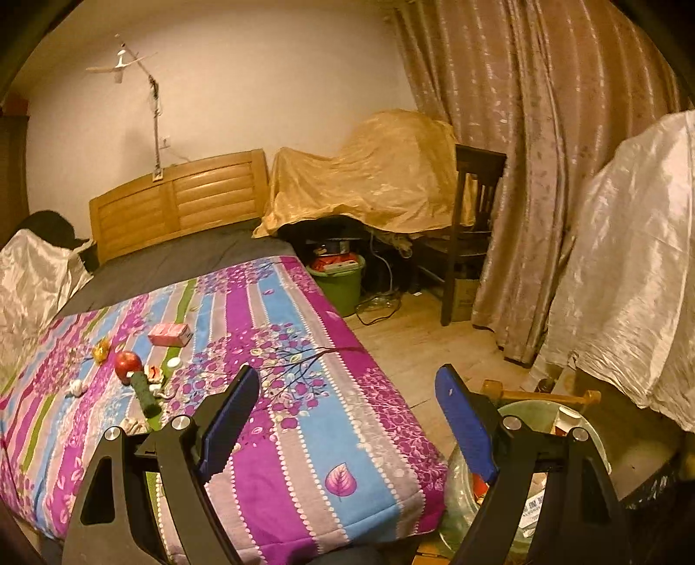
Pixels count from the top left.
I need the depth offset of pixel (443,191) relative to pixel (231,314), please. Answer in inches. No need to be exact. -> 26 inches
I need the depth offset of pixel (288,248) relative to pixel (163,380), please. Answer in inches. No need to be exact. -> 31 inches
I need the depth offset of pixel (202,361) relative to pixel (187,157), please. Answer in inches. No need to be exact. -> -39 inches
